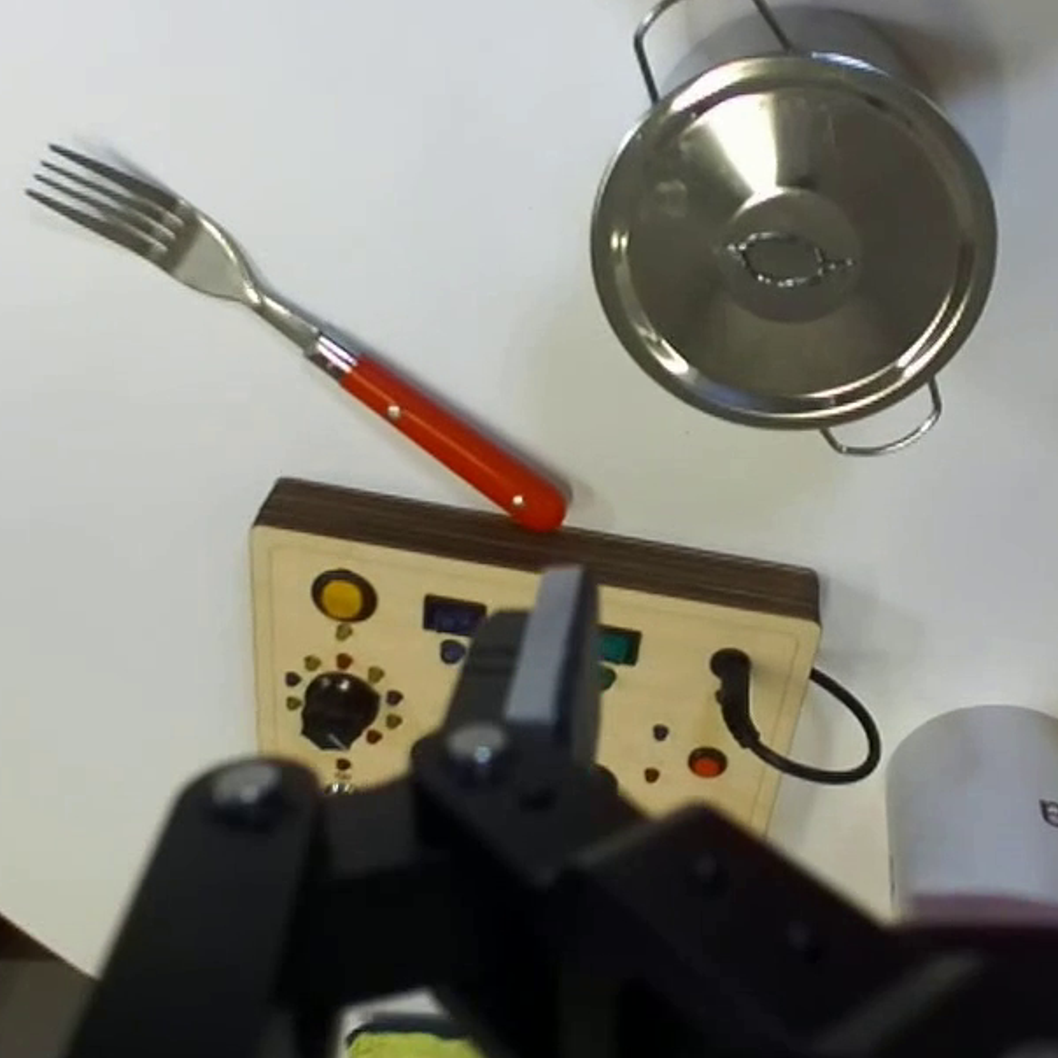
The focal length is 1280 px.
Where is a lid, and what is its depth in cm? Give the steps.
Location: (792, 212)
Edges: (592, 239), (994, 239)
Apparent span = 994 - 592 = 402 px
True span: about 9.9 cm
Distance from the camera = focal length * true span / apparent span = 1280 * 9.9 / 402 = 31.5 cm
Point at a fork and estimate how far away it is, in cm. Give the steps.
Location: (91, 190)
Edges: (47, 159), (564, 504)
Apparent span = sqrt((564 - 47)^2 + (504 - 159)^2) = 622 px
True span: about 19.2 cm
Distance from the camera = focal length * true span / apparent span = 1280 * 19.2 / 622 = 39.5 cm
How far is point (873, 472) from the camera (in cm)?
43.2
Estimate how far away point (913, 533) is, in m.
0.445
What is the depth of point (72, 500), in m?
0.465
